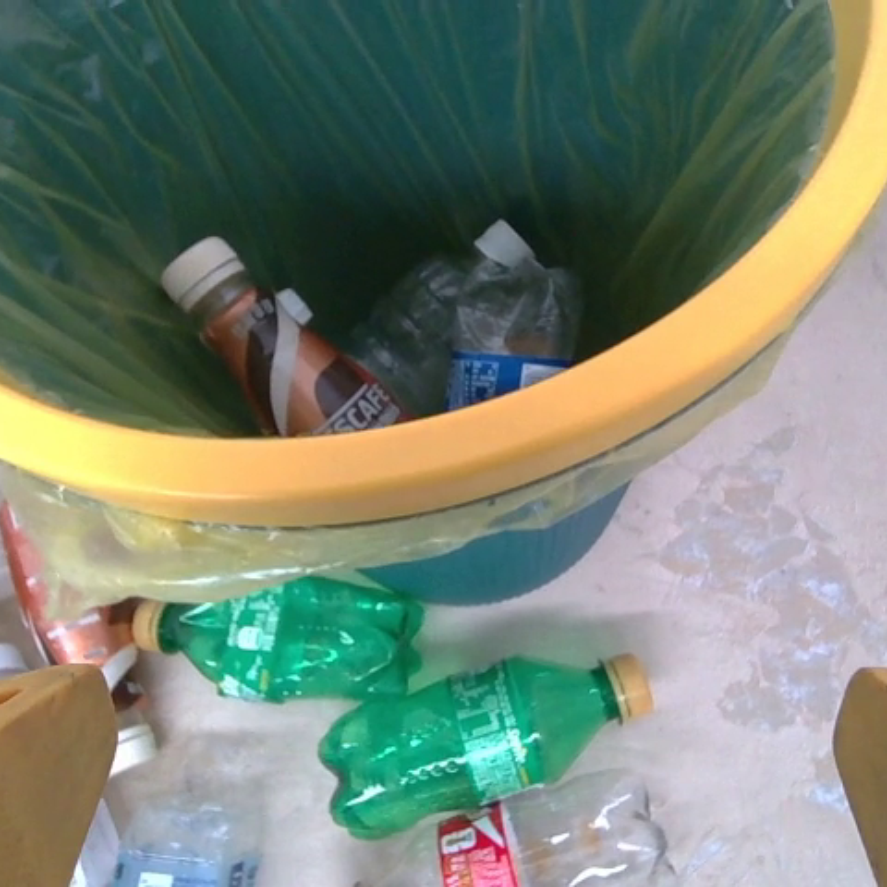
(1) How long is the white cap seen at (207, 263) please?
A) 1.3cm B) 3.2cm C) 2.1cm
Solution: B
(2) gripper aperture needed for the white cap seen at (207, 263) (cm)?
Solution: 1.9cm.
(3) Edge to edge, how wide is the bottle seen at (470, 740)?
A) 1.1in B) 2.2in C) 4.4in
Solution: B
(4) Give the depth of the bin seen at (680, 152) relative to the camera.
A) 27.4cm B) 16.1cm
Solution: A
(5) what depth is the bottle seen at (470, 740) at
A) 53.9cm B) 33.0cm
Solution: B
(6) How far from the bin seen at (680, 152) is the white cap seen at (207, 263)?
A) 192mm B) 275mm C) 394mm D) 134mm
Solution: A
